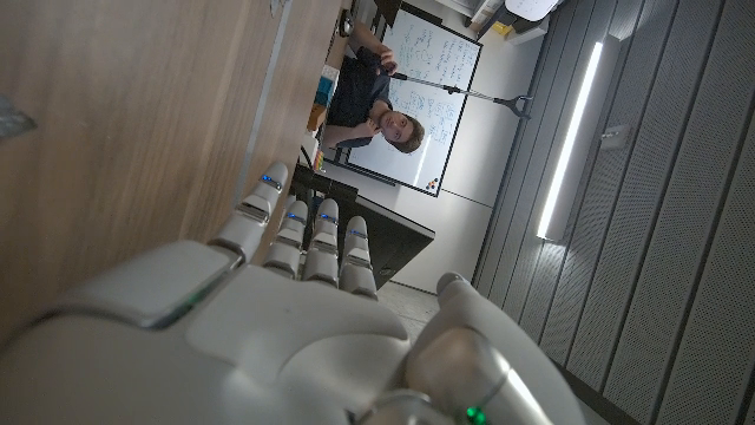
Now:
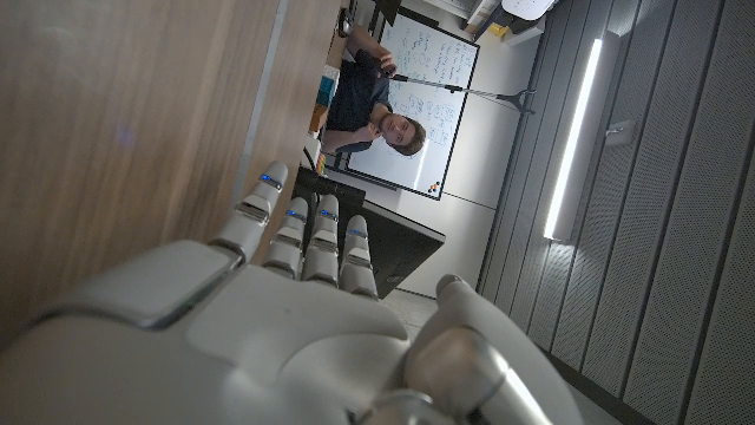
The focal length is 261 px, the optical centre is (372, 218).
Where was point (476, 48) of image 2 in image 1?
[478, 47]
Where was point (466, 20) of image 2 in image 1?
[470, 18]
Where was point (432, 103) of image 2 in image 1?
[433, 100]
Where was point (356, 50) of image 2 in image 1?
[358, 47]
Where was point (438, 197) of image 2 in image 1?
[436, 194]
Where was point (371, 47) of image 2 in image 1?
[372, 45]
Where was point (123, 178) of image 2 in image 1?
[157, 185]
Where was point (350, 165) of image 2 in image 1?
[350, 160]
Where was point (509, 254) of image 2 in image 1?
[503, 252]
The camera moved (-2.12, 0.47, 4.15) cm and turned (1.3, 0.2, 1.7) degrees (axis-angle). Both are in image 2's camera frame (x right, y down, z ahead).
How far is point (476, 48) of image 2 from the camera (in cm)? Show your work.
Match in image 1: (478, 47)
Lens distortion: small, but non-square pixels can throw off triangulation
Depth ≈ 201.5 cm
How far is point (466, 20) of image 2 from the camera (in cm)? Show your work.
Match in image 1: (470, 18)
Lens distortion: small, but non-square pixels can throw off triangulation
Depth ≈ 218.2 cm
